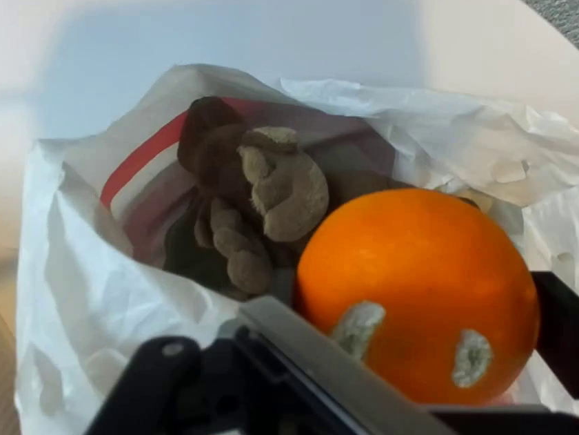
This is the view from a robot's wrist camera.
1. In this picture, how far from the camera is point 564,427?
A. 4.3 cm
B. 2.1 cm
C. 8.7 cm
C.
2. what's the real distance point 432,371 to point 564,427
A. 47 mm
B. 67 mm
A.
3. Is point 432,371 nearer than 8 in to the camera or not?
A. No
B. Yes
B.
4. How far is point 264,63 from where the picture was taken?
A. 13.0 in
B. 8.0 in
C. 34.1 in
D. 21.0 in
A.
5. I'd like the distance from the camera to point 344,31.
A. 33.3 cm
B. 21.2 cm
A.
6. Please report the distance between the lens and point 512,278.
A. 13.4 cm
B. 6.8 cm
A.
